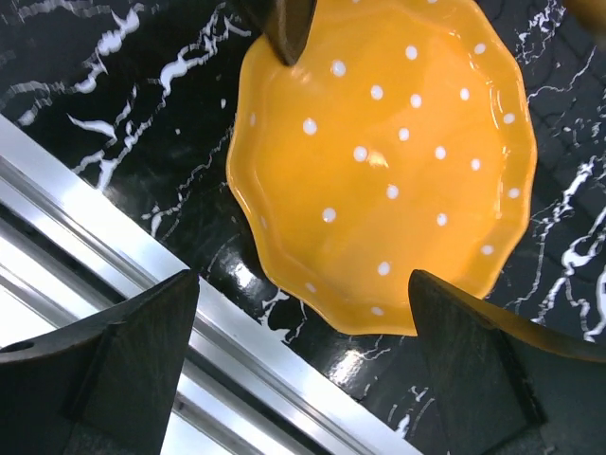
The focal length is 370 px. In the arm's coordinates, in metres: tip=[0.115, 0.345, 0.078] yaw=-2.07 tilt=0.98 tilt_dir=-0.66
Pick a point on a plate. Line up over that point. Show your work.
Plate: pixel (382, 160)
Going straight down, the gripper lands at: (282, 276)
Error right in the picture ≈ 0.057 m
Error up in the picture ≈ 0.064 m
Picture right, in the arm's axes = (cos(yaw), sin(yaw)) = (cos(-2.07), sin(-2.07)) = (-0.479, -0.878)
Picture up, in the arm's axes = (-sin(yaw), cos(yaw)) = (0.878, -0.479)
Move = error right × picture right + error up × picture up = 0.057 × (-0.479, -0.878) + 0.064 × (0.878, -0.479) = (0.029, -0.081) m
Target = tip + move = (0.115, 0.345) + (0.029, -0.081) = (0.144, 0.264) m
Distance to move = √(0.029² + (-0.081)²) = 0.086 m
Lined up already (within 0.02 m)? 0.086 ≥ 0.02, so no
